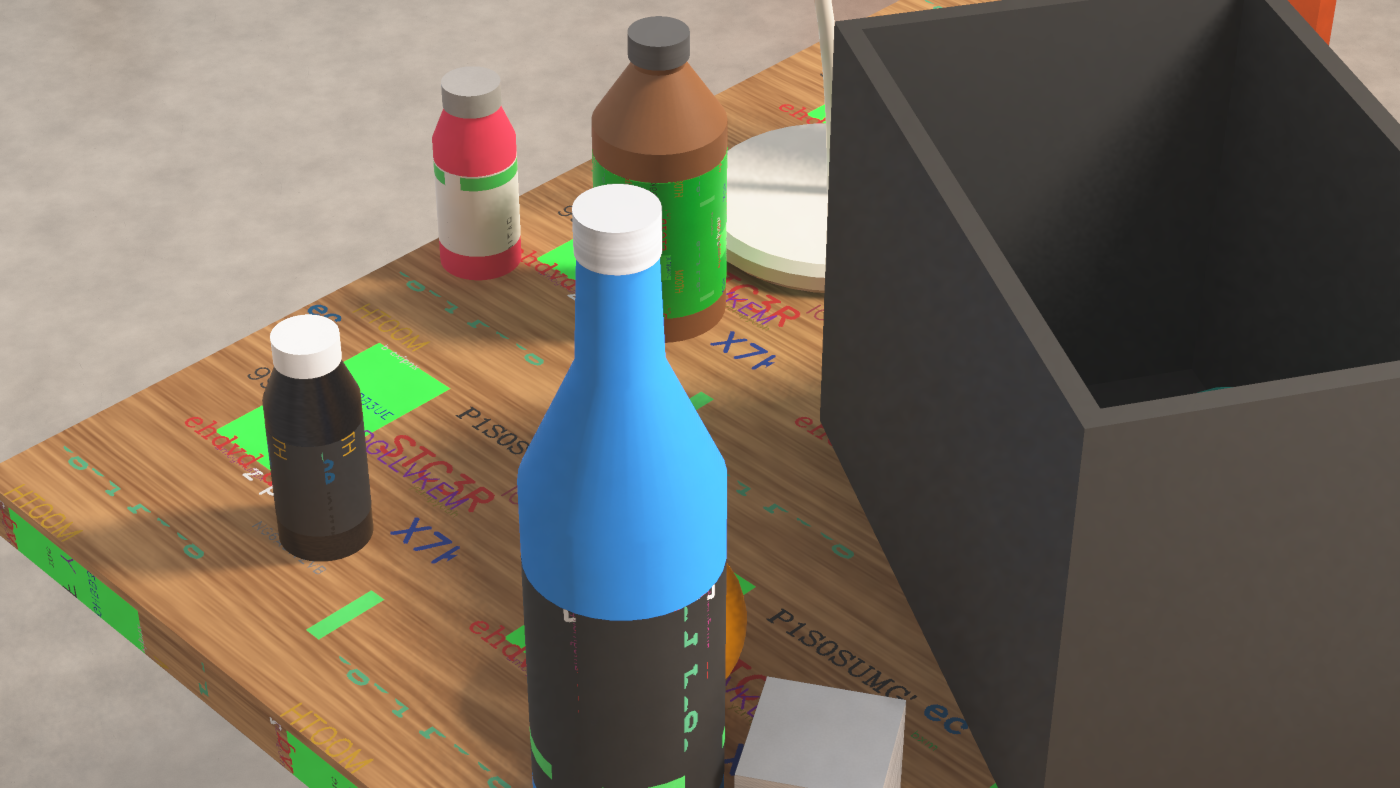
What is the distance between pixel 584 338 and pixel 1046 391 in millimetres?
173

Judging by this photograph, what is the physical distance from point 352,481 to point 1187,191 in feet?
1.358

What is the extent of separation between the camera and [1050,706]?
1.001m

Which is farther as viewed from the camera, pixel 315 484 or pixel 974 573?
pixel 315 484

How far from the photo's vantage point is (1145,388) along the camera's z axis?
129.8cm

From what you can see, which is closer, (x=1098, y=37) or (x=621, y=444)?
(x=621, y=444)

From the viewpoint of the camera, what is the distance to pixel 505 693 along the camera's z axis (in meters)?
1.128

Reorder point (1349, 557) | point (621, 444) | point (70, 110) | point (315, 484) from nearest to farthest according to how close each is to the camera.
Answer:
point (621, 444), point (1349, 557), point (315, 484), point (70, 110)

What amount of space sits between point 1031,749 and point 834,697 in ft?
0.262

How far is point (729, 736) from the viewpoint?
110.7cm

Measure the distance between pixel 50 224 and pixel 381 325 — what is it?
1.525m

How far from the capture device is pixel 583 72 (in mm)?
3026

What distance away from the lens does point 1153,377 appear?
4.281ft

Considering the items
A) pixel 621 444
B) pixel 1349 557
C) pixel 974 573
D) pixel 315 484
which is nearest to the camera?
pixel 621 444

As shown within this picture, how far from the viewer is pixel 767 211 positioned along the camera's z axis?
1.397 meters

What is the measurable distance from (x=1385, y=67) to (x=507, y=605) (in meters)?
2.114

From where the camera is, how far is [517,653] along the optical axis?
114.8cm

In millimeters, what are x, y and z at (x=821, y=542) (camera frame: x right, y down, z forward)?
(56, 68, 1208)

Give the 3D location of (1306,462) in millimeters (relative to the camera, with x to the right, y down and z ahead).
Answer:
(220, 25, 955)

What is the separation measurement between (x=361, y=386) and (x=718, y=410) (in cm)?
17.8

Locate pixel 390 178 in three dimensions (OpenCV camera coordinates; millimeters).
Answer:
(-335, -233, 2844)

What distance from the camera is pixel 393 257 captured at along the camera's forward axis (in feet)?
8.931
